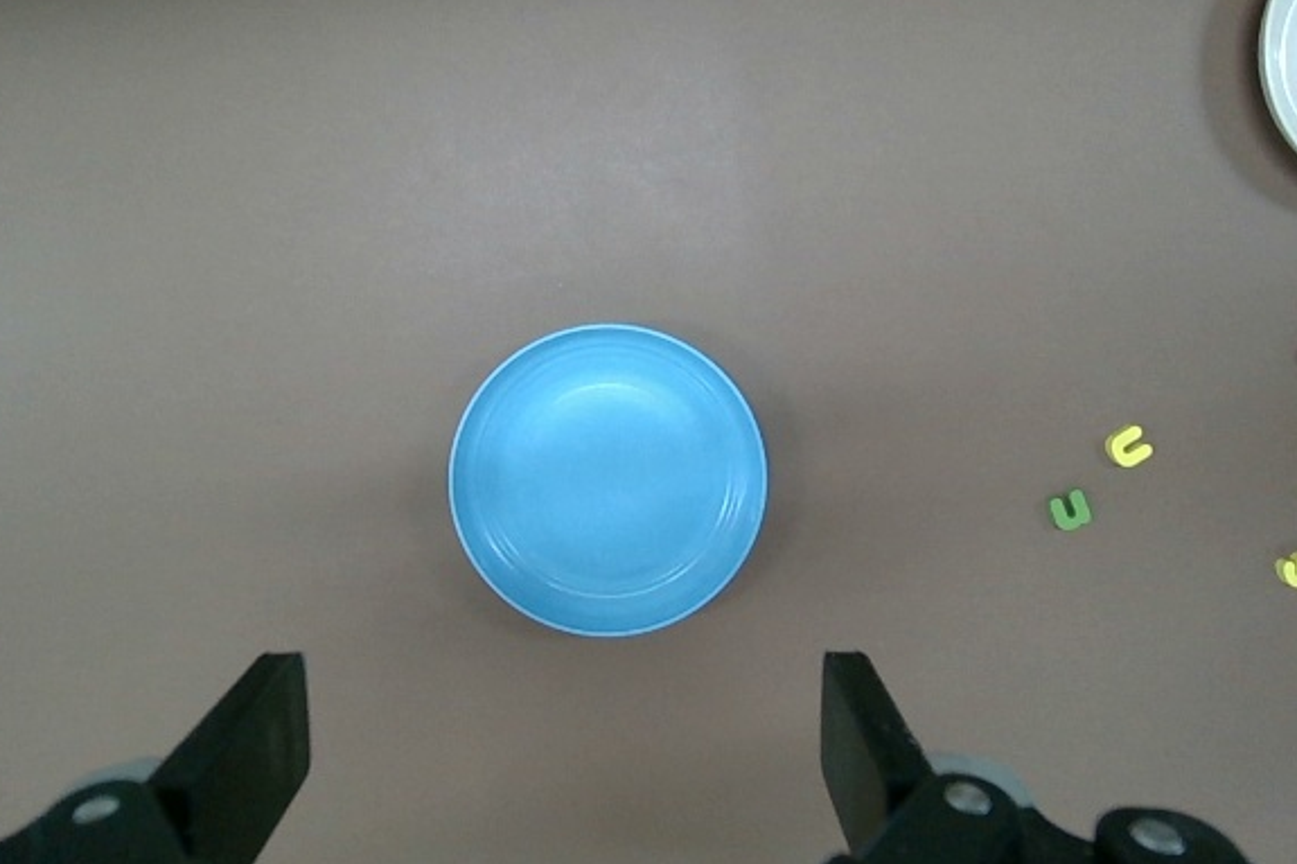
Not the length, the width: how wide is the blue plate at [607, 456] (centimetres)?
Maybe 19.8 cm.
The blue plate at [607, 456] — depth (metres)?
The depth is 0.563 m.
